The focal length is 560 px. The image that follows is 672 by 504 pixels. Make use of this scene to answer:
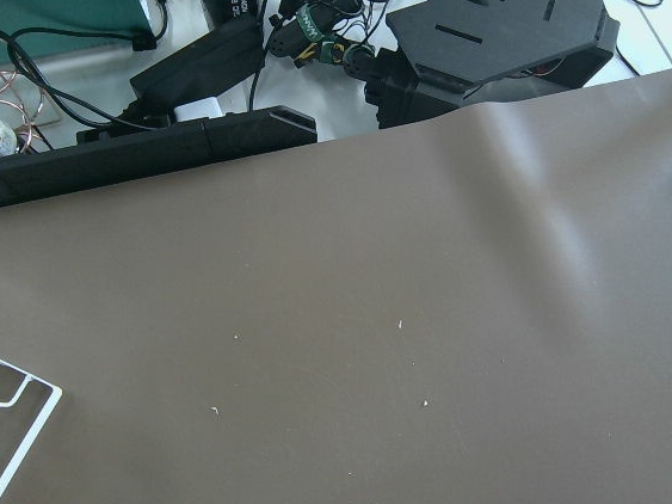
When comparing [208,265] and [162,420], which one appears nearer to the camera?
[162,420]

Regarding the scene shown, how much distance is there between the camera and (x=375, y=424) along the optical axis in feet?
1.532

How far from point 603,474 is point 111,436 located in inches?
16.08

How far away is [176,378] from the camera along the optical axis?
1.559 ft

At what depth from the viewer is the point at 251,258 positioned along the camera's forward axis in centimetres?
51.8

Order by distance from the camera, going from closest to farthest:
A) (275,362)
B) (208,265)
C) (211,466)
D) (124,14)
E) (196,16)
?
(211,466)
(275,362)
(208,265)
(124,14)
(196,16)

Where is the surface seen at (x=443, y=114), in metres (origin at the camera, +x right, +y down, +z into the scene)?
(0.117, -0.150, 0.602)

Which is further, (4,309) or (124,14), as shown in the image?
(124,14)

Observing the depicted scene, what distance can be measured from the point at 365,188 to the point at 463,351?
0.183m

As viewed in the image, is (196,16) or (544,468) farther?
(196,16)

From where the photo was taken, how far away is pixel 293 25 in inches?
26.11

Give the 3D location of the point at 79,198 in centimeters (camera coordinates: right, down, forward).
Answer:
(-24.4, -5.1, 53.5)

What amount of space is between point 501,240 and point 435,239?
2.57 inches

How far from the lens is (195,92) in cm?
67.3

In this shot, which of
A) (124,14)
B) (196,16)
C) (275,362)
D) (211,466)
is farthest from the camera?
(196,16)

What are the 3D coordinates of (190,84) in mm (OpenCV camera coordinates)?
(-171, -198, 659)

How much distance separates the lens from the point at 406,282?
51.5 centimetres

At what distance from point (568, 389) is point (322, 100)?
0.447m

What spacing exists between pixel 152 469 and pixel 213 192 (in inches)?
9.93

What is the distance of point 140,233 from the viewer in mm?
523

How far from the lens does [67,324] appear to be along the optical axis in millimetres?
489

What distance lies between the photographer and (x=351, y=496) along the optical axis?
1.463 feet

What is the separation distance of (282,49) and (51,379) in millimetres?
444
